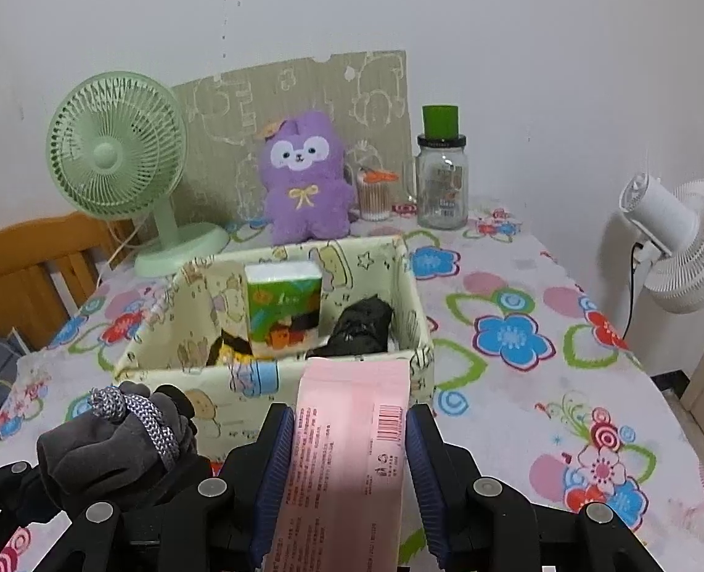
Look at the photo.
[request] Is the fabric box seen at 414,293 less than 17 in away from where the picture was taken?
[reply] yes
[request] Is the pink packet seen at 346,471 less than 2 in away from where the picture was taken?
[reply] no
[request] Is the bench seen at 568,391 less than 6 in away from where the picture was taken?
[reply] no
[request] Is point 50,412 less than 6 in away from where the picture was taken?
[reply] no
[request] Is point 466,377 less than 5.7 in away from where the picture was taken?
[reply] no
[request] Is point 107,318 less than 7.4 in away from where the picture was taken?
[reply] no
